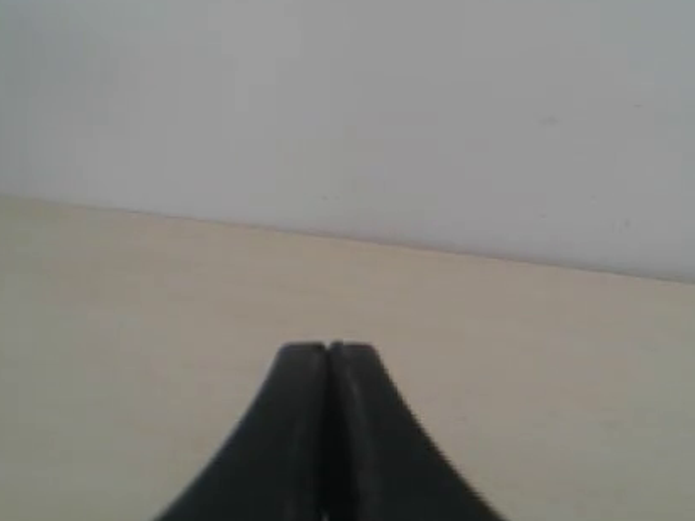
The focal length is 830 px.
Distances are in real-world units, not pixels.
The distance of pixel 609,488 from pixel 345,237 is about 12 inches.
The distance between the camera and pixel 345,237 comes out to 28 inches.
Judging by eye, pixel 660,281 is 27 inches from the camera.
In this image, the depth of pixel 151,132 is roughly 26 inches.
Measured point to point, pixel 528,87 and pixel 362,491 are 23 inches apart.
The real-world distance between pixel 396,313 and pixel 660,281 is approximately 9 inches.
